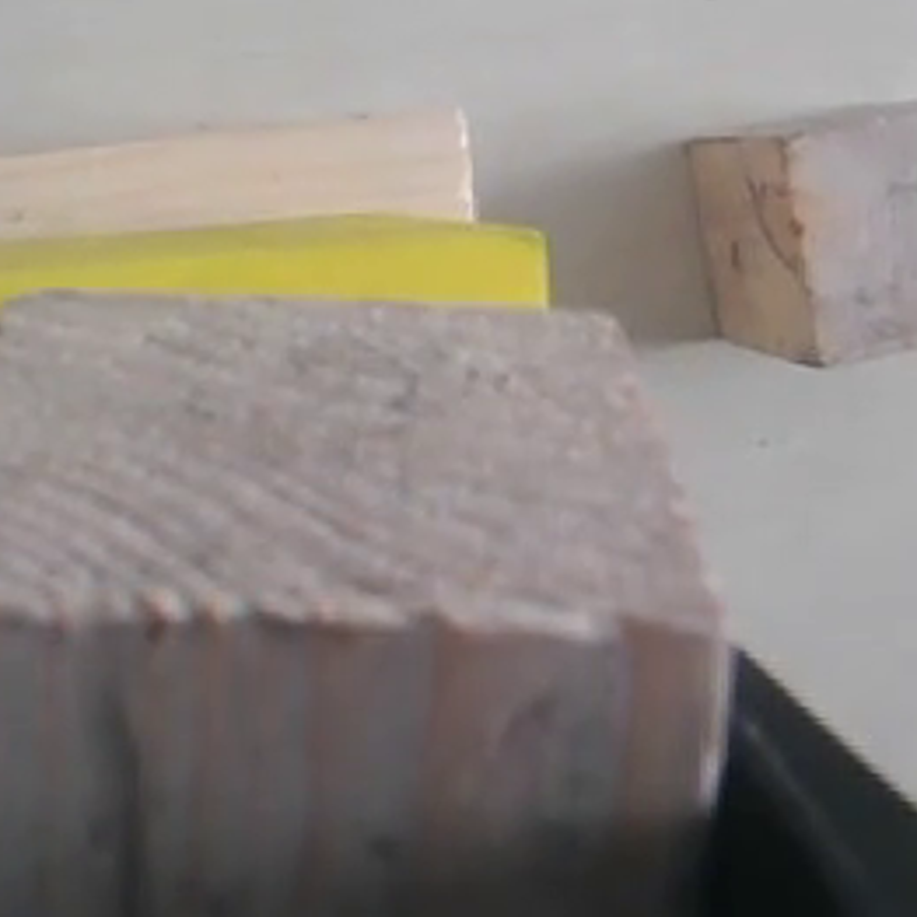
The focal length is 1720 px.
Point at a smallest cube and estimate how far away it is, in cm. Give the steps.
Pixel: (862, 229)
Opposite edges: (842, 110), (881, 352)
Size in the image = sqrt((881 - 842)**2 + (352 - 110)**2) = 245 px
Real size ~ 4.1 cm
Depth = focal length * real size / size in the image = 1720 * 4.1 / 245 = 28.8 cm
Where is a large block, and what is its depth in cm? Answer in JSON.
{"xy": [278, 705], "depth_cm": 8.5}
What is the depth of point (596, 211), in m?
0.318
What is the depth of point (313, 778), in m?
0.086
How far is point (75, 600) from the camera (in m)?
0.084
